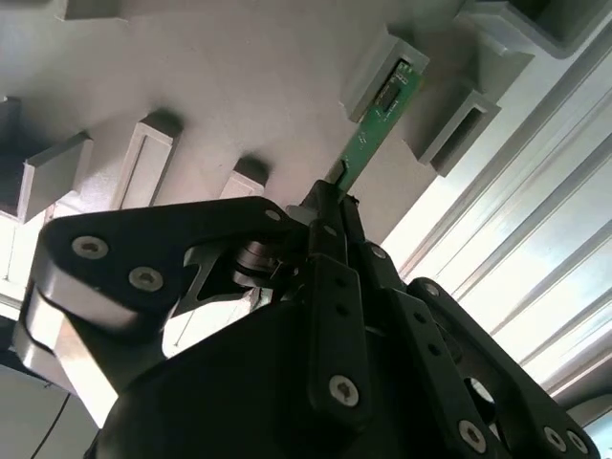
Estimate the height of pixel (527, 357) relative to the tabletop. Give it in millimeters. 0
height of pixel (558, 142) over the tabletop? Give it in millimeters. 0
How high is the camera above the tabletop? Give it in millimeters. 179
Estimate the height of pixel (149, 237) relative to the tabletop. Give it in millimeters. 109
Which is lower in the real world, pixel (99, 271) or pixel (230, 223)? pixel (230, 223)
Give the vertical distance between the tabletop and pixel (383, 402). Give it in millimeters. 133
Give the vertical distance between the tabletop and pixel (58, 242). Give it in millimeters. 120
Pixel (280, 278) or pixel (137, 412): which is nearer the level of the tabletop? pixel (280, 278)
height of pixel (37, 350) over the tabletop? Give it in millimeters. 126
